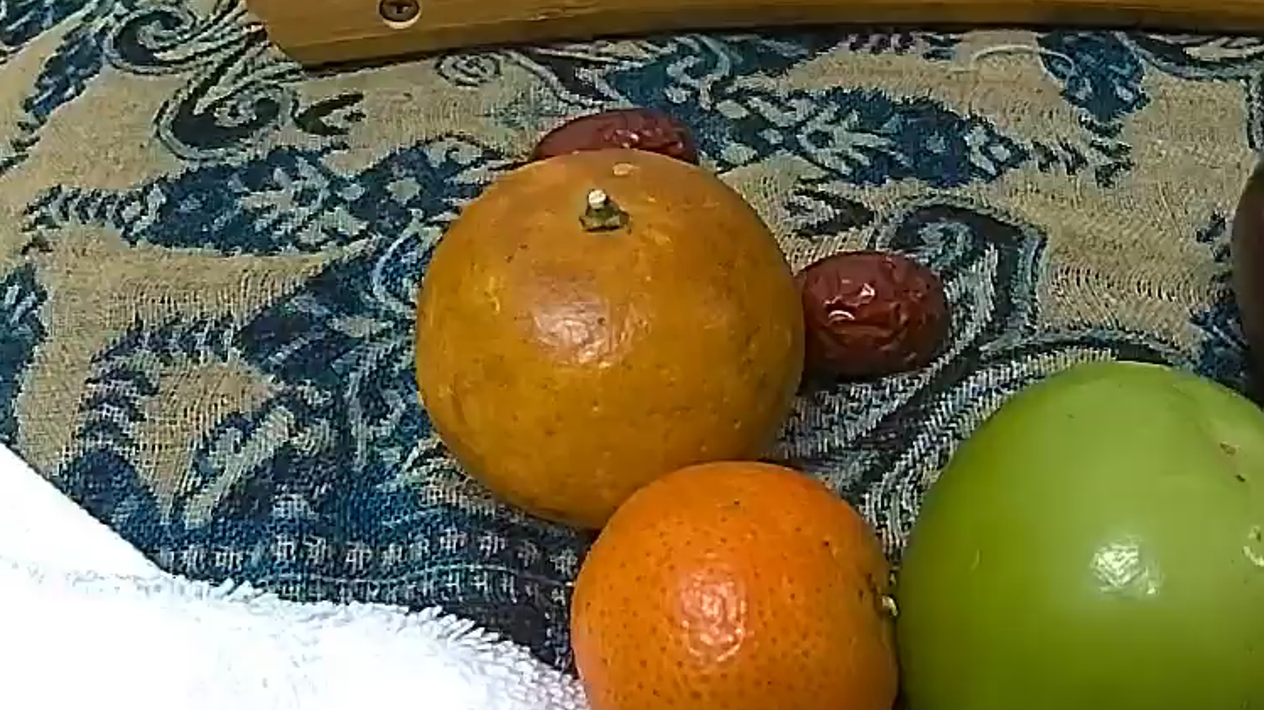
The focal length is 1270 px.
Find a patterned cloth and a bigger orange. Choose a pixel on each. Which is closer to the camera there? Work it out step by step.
Patterned cloth: at (149, 247), depth ≈ 21.0 cm
Bigger orange: at (608, 307), depth ≈ 15.4 cm
Compare the depths: 15.4 < 21.0
Closer: bigger orange
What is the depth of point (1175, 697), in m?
0.13
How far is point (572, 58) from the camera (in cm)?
23.9
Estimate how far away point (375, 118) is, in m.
0.23
